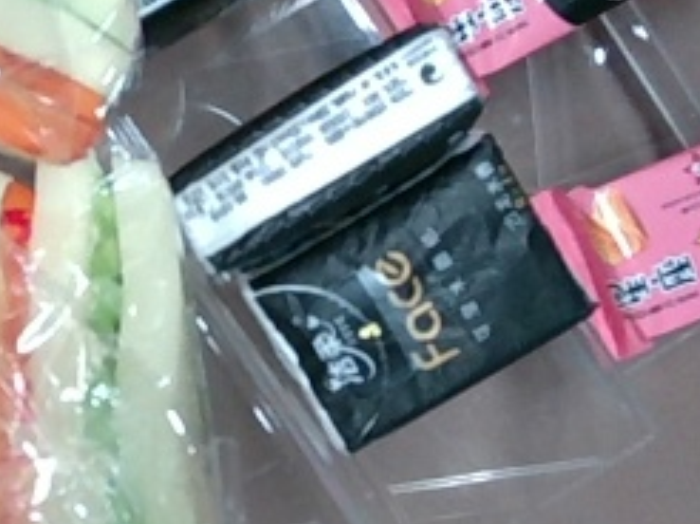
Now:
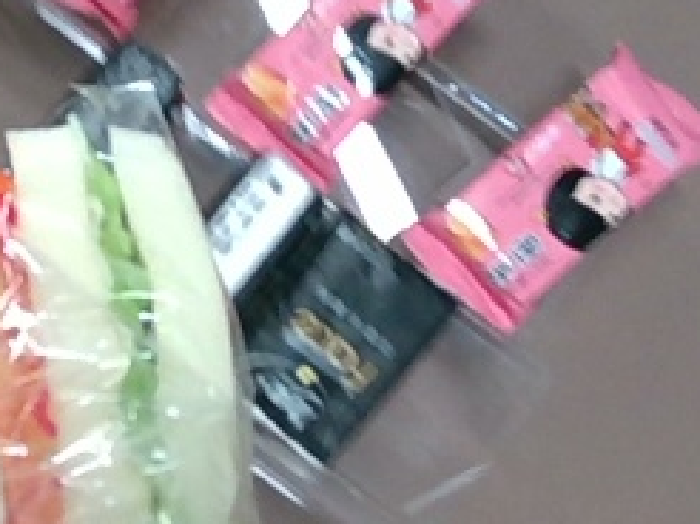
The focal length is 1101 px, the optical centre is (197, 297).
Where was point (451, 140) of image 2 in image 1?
[611, 117]
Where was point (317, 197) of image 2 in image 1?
[473, 112]
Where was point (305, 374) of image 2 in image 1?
[369, 331]
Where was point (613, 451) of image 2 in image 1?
out of view
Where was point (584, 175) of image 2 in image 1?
out of view
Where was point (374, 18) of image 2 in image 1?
out of view
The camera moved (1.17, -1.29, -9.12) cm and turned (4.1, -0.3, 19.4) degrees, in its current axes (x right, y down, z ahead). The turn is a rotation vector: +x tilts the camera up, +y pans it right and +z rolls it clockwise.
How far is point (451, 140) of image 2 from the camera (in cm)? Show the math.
In image 1: (611, 117)
Lens distortion: small
Corrected for the turn = (611, 117) rotated by (-4.1, 0.3, -19.4) degrees = (543, 69)
Shift in x = 543 - 451 = 92 px
Pixels from centre = 543 - 197 = 346 px
Depth = (focal length × move right - pixels from centre × move ahead) / shift = (1101 × 1.17 - 346 × (-9.12)) / 92 = (1288.17 - (-3155.52)) / 92 = 4443.69 / 92 = 48.3 cm
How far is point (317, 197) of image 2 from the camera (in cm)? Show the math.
In image 1: (473, 112)
Lens distortion: small
Corrected for the turn = (473, 112) rotated by (-4.1, 0.3, -19.4) degrees = (412, 110)
Shift in x = 412 - 317 = 95 px
Pixels from centre = 412 - 197 = 215 px
Depth = (focal length × move right - pixels from centre × move ahead) / shift = (1101 × 1.17 - 215 × (-9.12)) / 95 = (1288.17 - (-1960.8)) / 95 = 3248.97 / 95 = 34.2 cm
